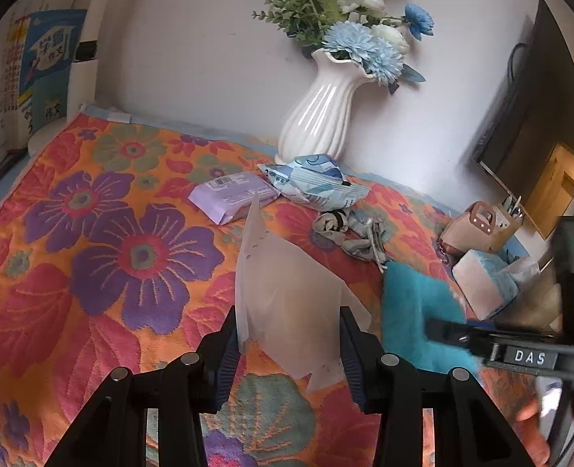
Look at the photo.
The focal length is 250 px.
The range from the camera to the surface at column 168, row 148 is 26.8 cm.
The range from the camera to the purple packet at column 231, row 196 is 20.8 cm.
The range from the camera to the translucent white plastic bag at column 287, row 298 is 10.0 cm.
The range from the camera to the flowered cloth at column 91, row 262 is 13.0 cm.
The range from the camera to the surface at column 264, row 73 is 33.1 cm.
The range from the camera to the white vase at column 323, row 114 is 27.2 cm.
